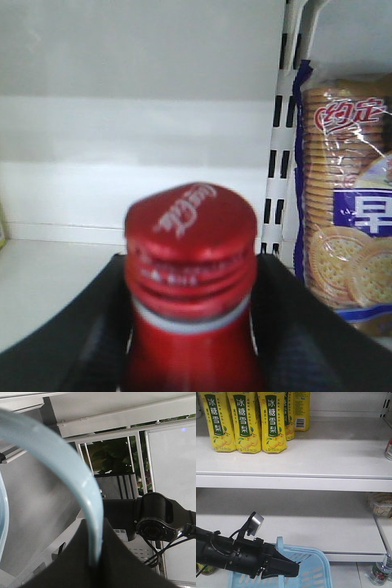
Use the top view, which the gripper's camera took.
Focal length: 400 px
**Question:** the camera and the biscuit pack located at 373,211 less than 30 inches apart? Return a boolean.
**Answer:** true

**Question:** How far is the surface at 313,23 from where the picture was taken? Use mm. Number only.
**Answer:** 270

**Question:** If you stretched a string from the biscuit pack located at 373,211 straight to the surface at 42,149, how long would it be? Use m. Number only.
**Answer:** 0.288

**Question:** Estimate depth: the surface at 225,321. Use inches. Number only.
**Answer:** 3.3

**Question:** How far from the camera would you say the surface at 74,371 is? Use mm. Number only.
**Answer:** 64

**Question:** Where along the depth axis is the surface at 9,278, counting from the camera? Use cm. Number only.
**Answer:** 36.7

